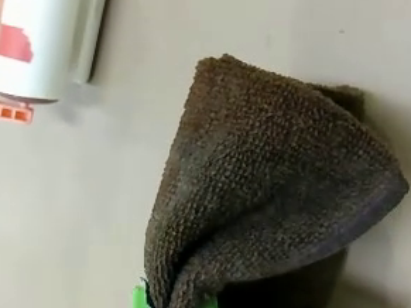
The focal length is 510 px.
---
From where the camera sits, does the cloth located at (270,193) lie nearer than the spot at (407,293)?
yes

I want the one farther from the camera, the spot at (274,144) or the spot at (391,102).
the spot at (391,102)

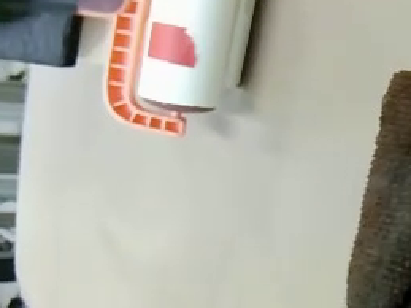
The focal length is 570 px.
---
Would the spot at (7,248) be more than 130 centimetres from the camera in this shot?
yes

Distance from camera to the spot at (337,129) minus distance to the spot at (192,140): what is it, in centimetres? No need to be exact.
-11 centimetres

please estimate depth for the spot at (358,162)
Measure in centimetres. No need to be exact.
25 centimetres

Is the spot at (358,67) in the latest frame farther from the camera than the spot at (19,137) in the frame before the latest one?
no

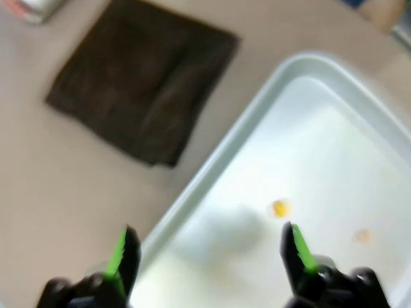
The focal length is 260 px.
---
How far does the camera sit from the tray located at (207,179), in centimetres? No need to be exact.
23 centimetres

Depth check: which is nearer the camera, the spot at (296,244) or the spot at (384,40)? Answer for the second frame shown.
the spot at (384,40)

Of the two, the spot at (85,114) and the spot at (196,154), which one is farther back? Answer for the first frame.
the spot at (85,114)

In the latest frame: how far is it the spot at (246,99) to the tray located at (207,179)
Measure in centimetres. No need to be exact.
9 centimetres

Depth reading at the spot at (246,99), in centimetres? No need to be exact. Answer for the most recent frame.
26 centimetres

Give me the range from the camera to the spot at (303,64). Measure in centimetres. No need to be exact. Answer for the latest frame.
24 centimetres

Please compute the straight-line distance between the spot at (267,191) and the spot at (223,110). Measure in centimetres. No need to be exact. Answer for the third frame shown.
9 centimetres

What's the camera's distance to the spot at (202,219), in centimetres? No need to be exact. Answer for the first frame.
14 centimetres

